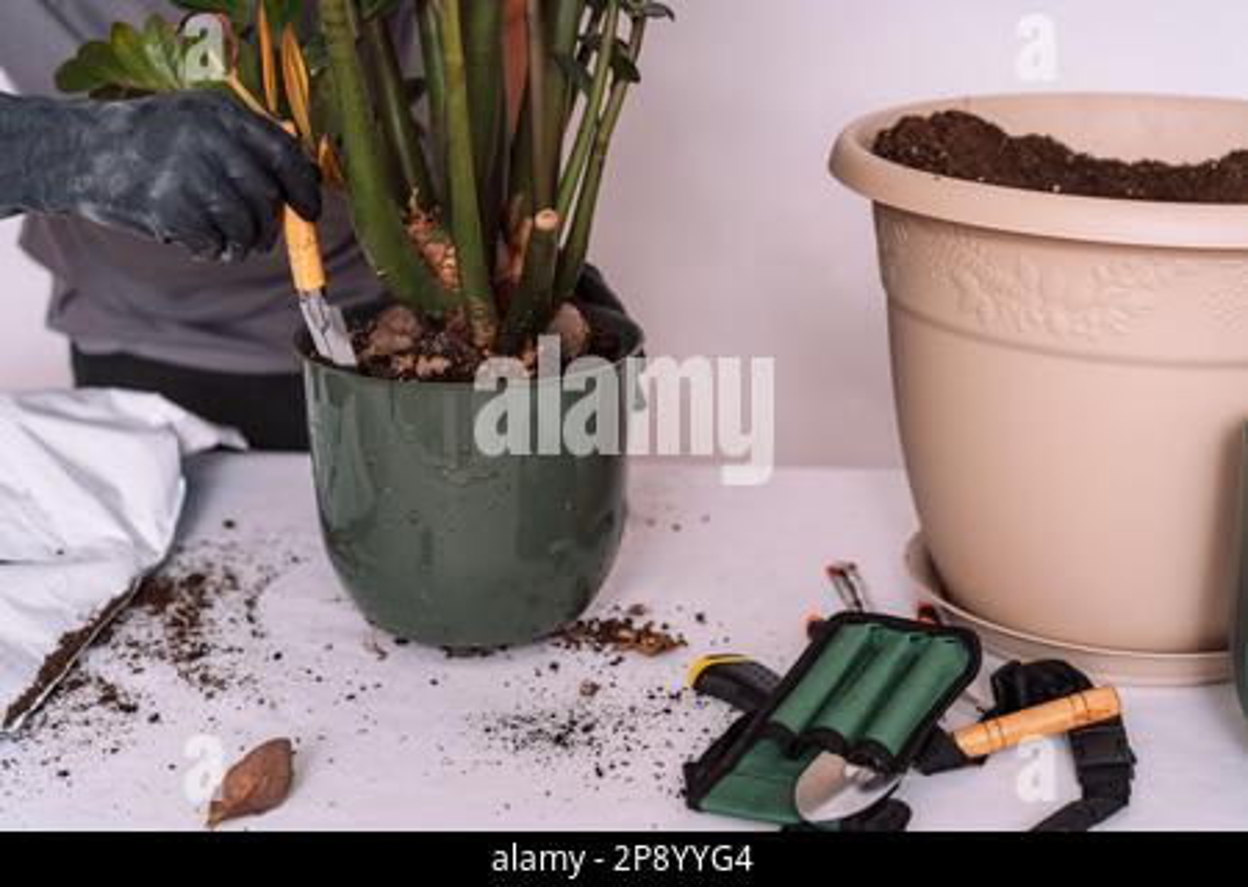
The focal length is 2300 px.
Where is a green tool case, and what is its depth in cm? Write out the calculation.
Location: (838, 713)
Edges: (691, 805), (972, 633)
Size in the image = √((972 − 691)² + (805 − 633)²) = 329 px
Real size ≈ 18.2 cm
Distance from the camera = focal length × real size ÷ size in the image = 2300 × 18.2 ÷ 329 = 127.2 cm
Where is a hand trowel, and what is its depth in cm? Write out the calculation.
Location: (974, 741)
Edges: (797, 802), (1116, 697)
Size in the image = √((1116 − 797)² + (802 − 697)²) = 336 px
Real size ≈ 18.1 cm
Distance from the camera = focal length × real size ÷ size in the image = 2300 × 18.1 ÷ 336 = 123.9 cm
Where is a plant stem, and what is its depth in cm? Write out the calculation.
Location: (594, 181)
Edges: (556, 306), (642, 18)
Size in the image = √((642 − 556)² + (306 − 18)²) = 301 px
Real size ≈ 18.3 cm
Distance from the camera = focal length × real size ÷ size in the image = 2300 × 18.3 ÷ 301 = 139.8 cm
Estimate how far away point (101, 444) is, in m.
1.568
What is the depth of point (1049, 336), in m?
1.295
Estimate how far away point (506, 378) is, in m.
1.315
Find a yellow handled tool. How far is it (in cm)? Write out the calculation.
Location: (314, 289)
Edges: (284, 126), (339, 364)
Size in the image = √((339 − 284)² + (364 − 126)²) = 244 px
Real size ≈ 14.1 cm
Distance from the camera = focal length × real size ÷ size in the image = 2300 × 14.1 ÷ 244 = 132.9 cm
